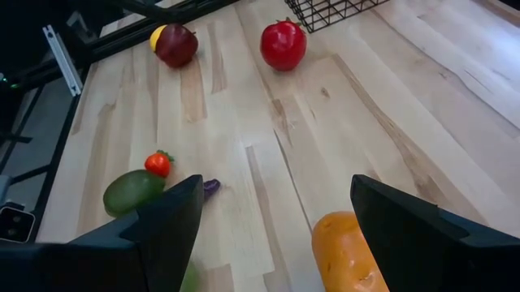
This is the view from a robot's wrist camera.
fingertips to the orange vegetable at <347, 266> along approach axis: 0.050 meters.
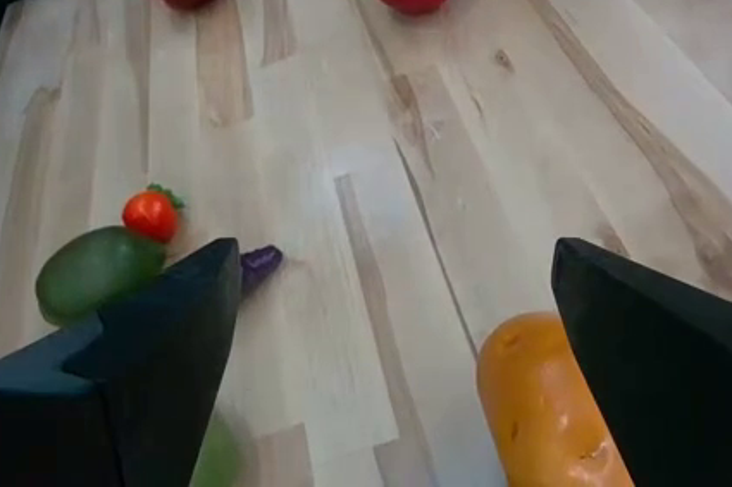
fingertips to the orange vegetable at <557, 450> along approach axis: 0.044 meters.
